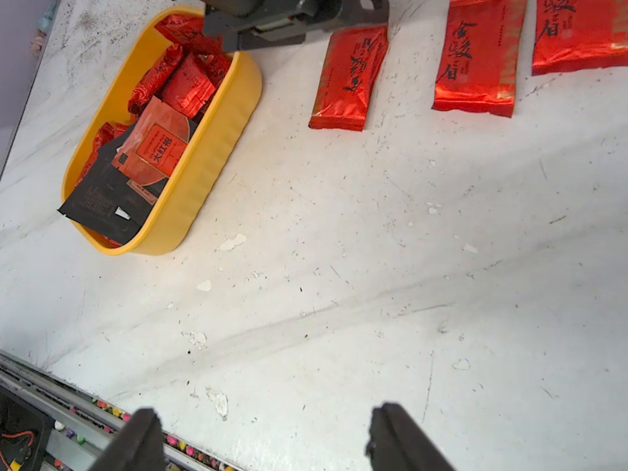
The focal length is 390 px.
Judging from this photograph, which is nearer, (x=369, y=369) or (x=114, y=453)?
(x=114, y=453)

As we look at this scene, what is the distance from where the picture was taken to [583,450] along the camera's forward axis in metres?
0.251

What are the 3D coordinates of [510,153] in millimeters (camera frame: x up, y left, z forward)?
(56, -138, 299)

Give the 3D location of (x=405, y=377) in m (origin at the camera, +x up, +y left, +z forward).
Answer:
(-0.091, -0.061, 0.293)

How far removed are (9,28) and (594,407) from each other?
36.86 inches

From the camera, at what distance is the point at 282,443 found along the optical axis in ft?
1.032

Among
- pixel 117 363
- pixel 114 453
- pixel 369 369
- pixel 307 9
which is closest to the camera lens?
pixel 114 453

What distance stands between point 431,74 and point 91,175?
33.8 centimetres

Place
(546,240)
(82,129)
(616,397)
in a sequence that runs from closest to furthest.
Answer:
(616,397) → (546,240) → (82,129)

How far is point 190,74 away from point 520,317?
343mm

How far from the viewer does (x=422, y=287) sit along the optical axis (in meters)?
0.301

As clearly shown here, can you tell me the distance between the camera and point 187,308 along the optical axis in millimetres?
377

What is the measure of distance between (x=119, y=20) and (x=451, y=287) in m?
0.582

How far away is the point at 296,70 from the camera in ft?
1.279

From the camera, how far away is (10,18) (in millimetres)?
638

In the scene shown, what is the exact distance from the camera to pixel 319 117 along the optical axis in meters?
0.355

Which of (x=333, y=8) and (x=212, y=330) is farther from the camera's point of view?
(x=212, y=330)

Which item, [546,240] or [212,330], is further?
[212,330]

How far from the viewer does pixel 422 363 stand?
0.291 metres

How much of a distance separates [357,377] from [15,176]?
606 millimetres

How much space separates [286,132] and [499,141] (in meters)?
0.181

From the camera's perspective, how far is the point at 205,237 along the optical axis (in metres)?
0.388

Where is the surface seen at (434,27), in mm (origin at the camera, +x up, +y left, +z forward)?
(169, -102, 343)
